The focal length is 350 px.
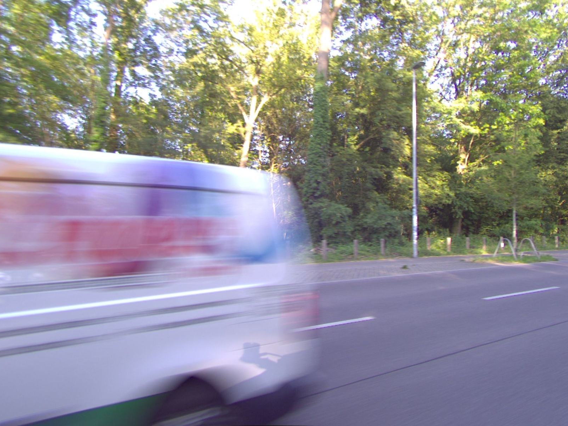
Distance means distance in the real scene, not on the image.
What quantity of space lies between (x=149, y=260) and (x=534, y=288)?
9.35m

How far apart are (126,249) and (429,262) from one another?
529 inches

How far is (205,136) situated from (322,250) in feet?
43.2

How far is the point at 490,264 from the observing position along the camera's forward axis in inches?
518

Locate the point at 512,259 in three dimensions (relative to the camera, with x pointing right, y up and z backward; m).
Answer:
(9.23, -1.82, -14.39)

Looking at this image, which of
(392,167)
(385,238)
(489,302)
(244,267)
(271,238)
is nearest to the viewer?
(244,267)

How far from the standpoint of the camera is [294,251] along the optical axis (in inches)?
86.3

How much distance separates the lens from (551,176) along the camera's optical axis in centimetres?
2622

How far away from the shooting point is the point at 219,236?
1.92 m

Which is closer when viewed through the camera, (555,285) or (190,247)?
(190,247)

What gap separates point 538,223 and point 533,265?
20.3 metres

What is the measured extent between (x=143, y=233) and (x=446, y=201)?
80.8 feet

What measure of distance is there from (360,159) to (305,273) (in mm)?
23292

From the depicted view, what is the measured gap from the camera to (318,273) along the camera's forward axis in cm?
223

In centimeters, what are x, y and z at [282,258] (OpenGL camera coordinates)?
(-1, -26, -211)

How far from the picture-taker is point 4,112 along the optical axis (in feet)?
35.9

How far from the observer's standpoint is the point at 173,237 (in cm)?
178

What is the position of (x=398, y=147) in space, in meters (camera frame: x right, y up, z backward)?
(6.11, 3.37, -19.00)

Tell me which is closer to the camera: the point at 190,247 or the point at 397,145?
the point at 190,247

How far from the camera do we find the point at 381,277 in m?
2.53

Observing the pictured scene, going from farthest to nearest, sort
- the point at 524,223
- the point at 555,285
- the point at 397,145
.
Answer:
the point at 524,223
the point at 397,145
the point at 555,285

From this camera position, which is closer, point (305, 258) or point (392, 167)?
point (305, 258)

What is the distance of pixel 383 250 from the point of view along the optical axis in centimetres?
261
